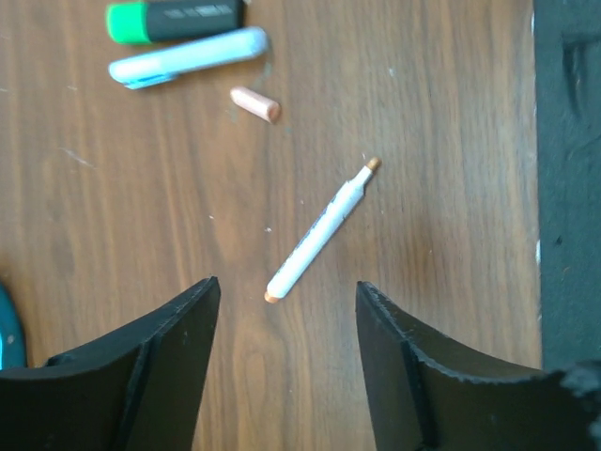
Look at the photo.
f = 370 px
Operator: Which way should I push the white pen at pixel (x=351, y=193) to get it farther from the green-capped dark marker at pixel (x=136, y=23): right or left, from the camera's view?
A) left B) right
Robot: B)
Operator: If the green-capped dark marker at pixel (x=136, y=23) and the white pen at pixel (x=351, y=193) traded places, would the green-capped dark marker at pixel (x=136, y=23) then be on the left or right of the white pen at pixel (x=351, y=193) in the photo?
A) right B) left
Robot: A)
